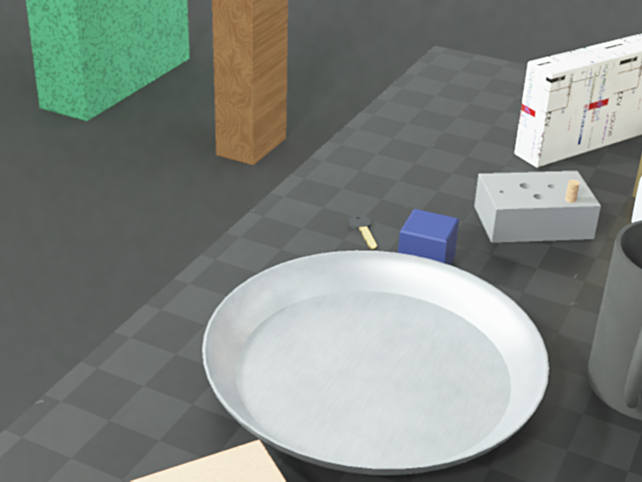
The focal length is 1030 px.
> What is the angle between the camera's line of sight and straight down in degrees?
57
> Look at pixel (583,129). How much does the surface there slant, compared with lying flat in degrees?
90
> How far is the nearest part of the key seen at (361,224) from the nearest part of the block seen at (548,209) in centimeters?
10.0
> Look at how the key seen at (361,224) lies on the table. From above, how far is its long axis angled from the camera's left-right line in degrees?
76
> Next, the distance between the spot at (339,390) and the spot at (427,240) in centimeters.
16.8
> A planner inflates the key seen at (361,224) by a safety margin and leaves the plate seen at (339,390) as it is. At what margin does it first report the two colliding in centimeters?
5.5
